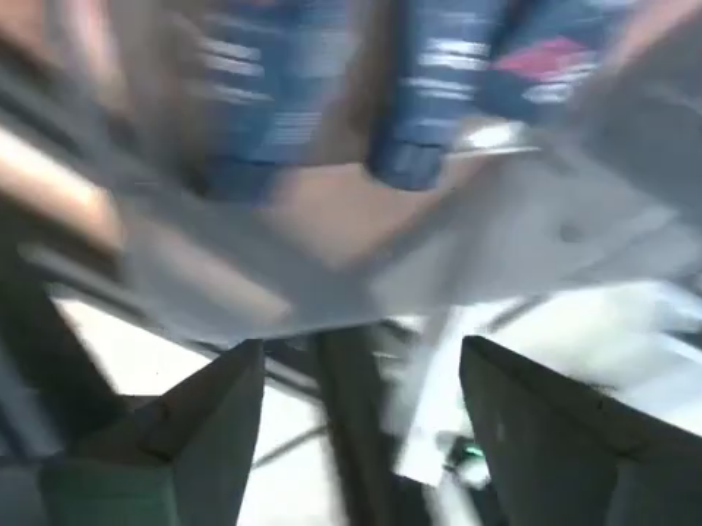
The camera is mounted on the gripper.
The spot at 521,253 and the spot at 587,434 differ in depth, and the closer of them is the spot at 587,434.
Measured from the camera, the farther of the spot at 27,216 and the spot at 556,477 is the spot at 27,216.
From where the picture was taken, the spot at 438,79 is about 148 millimetres away.
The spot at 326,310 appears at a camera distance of 173 millimetres.
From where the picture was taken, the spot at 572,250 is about 179 millimetres away.
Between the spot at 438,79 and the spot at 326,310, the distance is 86 millimetres.
